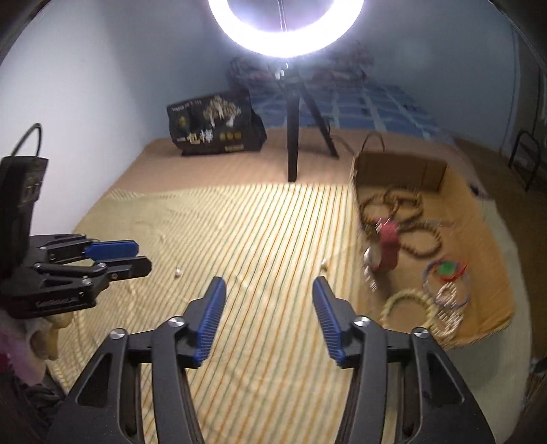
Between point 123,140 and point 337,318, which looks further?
point 123,140

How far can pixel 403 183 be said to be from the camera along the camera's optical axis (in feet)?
0.93

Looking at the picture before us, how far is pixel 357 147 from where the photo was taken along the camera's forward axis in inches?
16.20

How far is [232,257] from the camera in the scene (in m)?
0.27

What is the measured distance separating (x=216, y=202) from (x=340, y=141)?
1.018ft

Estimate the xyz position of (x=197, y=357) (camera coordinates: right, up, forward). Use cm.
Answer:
(-2.6, -4.7, 6.2)

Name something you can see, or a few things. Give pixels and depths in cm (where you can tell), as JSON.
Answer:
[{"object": "red pouch", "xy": [388, 248], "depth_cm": 17.5}, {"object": "cardboard box", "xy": [485, 239]}, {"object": "pale beaded bracelet", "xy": [407, 294]}, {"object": "ring light", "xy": [285, 27]}]

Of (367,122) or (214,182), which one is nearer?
(214,182)

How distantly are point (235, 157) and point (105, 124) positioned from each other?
45.2 cm

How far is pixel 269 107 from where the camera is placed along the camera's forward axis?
0.73m

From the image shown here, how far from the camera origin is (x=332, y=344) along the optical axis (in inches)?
2.93

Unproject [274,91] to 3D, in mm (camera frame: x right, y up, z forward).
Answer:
(27, 719, 950)

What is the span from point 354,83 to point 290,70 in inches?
32.49

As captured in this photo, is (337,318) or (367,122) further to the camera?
(367,122)

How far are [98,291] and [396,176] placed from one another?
386 mm

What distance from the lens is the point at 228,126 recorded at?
0.43m

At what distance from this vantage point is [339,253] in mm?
241

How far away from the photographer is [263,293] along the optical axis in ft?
0.74
